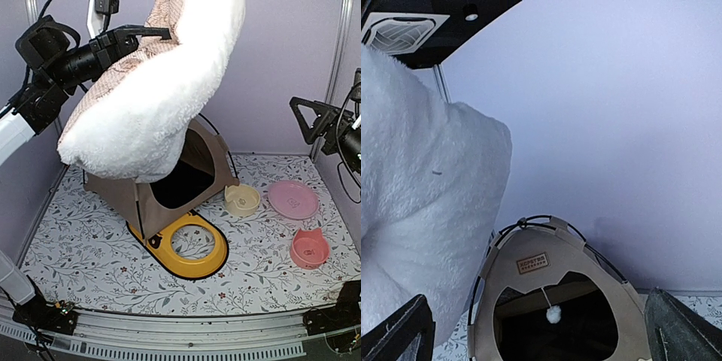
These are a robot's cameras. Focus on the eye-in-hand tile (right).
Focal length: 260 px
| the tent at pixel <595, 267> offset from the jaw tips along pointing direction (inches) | 11.5 |
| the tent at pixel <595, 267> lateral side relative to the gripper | right |
